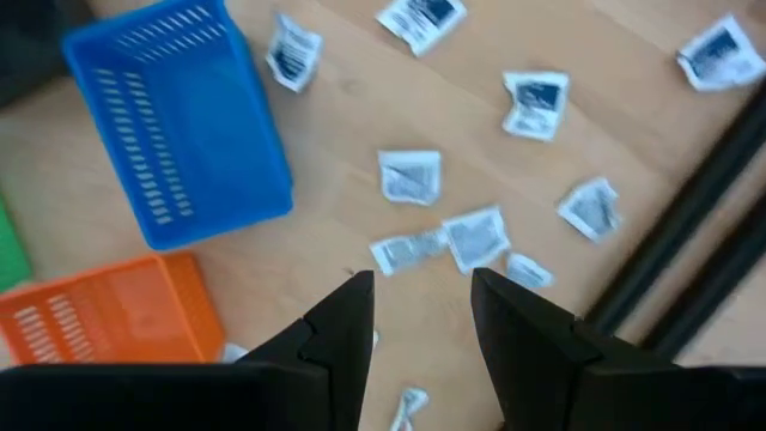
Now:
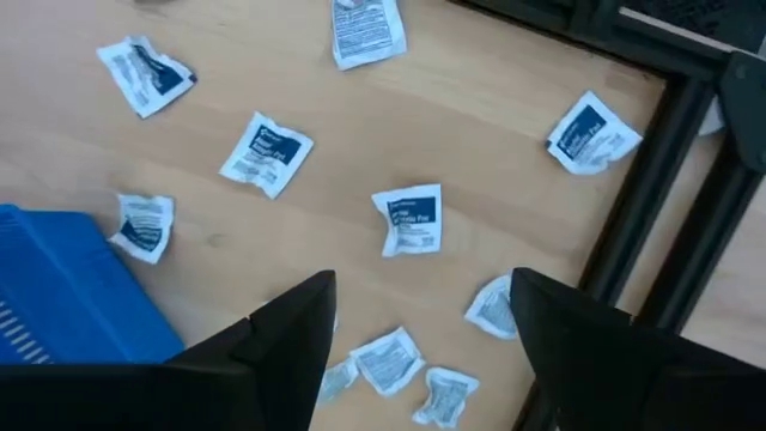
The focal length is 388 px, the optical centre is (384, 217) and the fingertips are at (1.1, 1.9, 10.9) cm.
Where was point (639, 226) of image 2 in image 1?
[739, 159]
